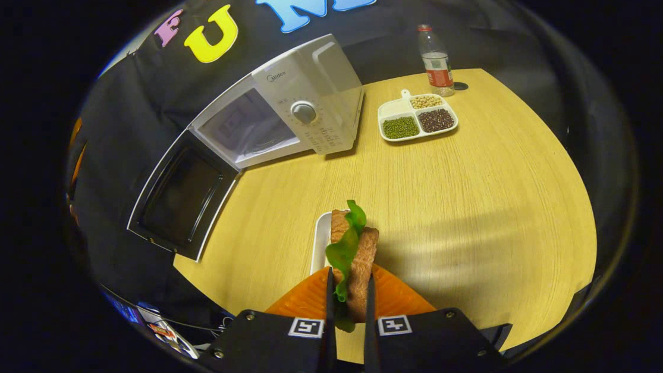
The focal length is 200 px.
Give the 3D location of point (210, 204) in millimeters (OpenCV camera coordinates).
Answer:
(-368, 62, 486)

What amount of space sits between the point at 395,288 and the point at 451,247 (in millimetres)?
139

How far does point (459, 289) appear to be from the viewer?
147 mm

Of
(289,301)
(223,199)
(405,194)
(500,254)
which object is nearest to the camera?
(289,301)

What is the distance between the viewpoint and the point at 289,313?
0.242 feet

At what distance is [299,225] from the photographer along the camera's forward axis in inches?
12.71

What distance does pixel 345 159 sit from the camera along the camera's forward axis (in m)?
0.37

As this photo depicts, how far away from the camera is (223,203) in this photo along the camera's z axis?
1.653ft

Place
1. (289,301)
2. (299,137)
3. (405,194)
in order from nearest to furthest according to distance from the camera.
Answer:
(289,301) < (405,194) < (299,137)

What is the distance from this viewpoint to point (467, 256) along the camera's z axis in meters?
0.17

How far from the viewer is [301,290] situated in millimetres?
98

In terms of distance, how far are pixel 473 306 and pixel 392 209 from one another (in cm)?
19.0

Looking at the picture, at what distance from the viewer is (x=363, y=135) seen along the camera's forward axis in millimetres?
385

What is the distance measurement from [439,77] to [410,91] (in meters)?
0.11

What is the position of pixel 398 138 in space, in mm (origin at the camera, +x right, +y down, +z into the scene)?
(120, -100, 319)

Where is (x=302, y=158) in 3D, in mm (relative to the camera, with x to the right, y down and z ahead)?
(-68, -75, 441)

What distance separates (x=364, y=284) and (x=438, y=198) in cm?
18.4

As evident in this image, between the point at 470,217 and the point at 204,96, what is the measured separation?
3.329 feet

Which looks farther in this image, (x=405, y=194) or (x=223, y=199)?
(x=223, y=199)

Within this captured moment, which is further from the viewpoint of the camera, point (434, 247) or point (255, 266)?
point (255, 266)

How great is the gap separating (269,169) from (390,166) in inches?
12.69

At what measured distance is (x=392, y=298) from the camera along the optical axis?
84 mm

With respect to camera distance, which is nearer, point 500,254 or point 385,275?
point 385,275
